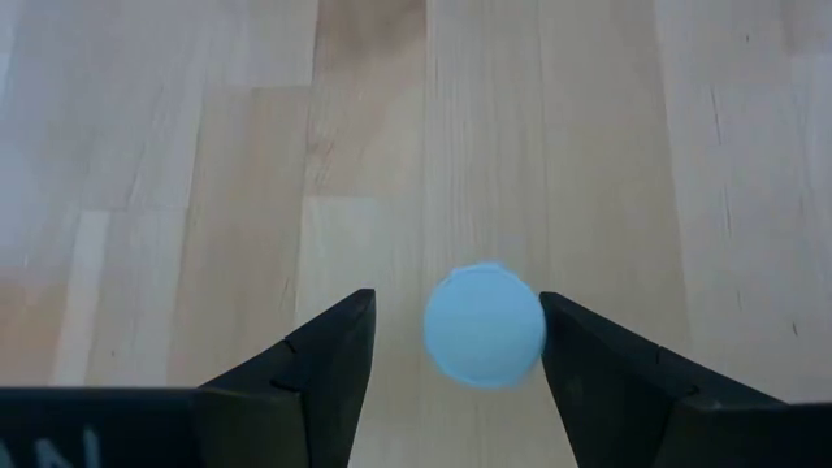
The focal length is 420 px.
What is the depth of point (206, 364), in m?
0.156
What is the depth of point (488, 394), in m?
0.146
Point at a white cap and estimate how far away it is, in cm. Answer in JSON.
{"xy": [484, 316], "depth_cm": 9.4}
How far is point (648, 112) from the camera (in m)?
0.161
